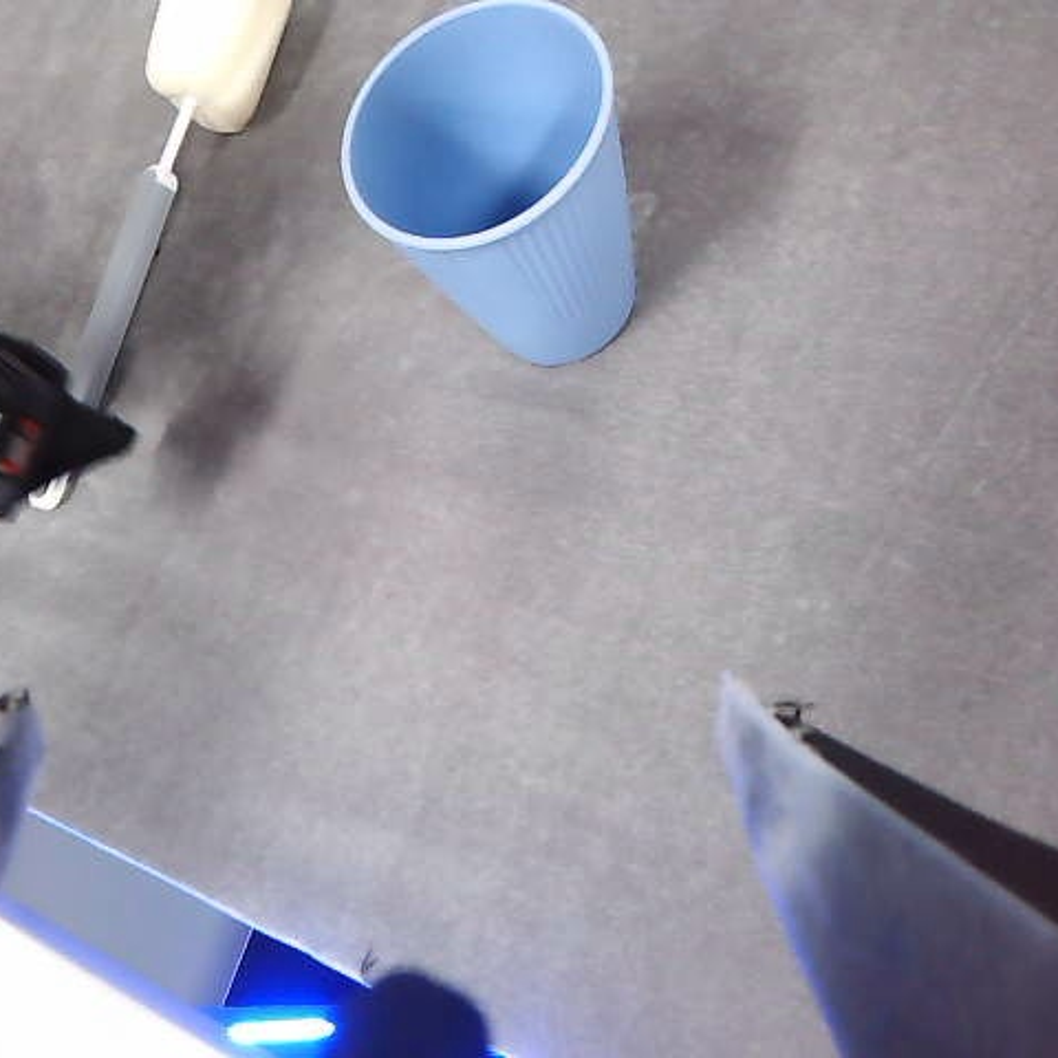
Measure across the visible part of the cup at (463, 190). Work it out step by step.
Physical size ≈ 7.9 cm
Endpoints: (356, 207), (624, 167)
Apparent size = √((624 - 356)² + (207 - 167)²) = 271 px
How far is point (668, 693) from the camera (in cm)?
32.7
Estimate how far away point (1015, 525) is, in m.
0.30
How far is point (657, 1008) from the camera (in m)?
0.05
